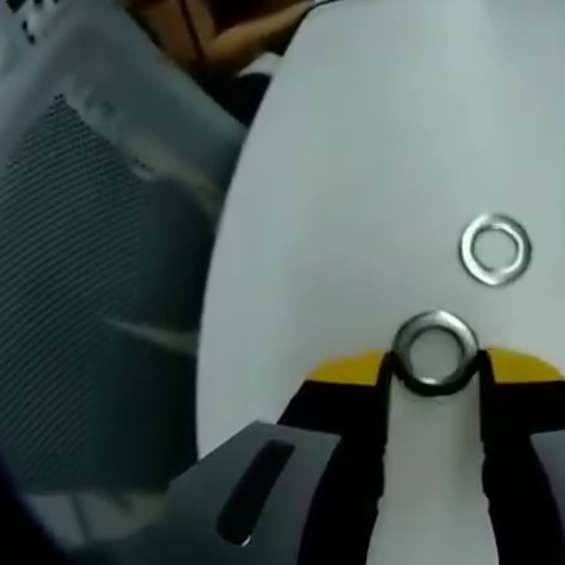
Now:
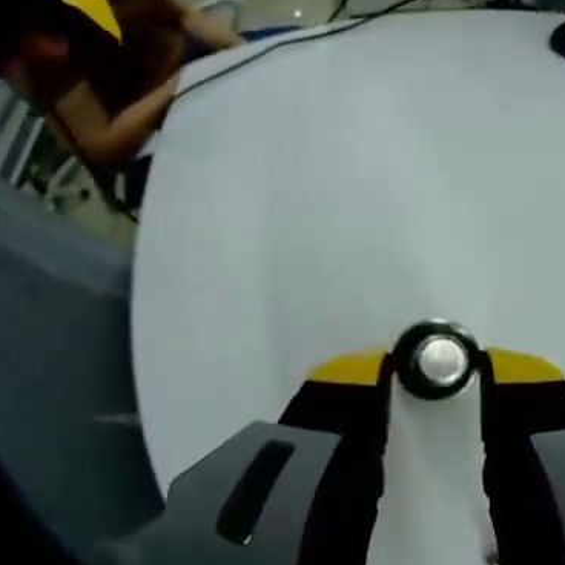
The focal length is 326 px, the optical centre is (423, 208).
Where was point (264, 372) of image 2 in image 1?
[405, 269]
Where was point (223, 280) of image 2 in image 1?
[367, 164]
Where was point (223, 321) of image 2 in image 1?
[359, 207]
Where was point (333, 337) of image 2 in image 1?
[498, 238]
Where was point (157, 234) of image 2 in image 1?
[282, 115]
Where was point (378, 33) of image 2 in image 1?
out of view
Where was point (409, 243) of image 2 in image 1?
out of view
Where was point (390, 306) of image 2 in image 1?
[560, 217]
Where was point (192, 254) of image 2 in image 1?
[329, 136]
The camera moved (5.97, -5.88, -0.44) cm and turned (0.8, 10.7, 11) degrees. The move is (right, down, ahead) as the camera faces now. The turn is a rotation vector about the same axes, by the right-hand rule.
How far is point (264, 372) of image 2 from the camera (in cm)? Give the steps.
Same point in image 1: (405, 269)
Lens distortion: too large to triangulate
Depth: about 15.2 cm
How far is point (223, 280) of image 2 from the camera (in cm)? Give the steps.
Same point in image 1: (367, 164)
Lens distortion: too large to triangulate
Depth: about 17.6 cm
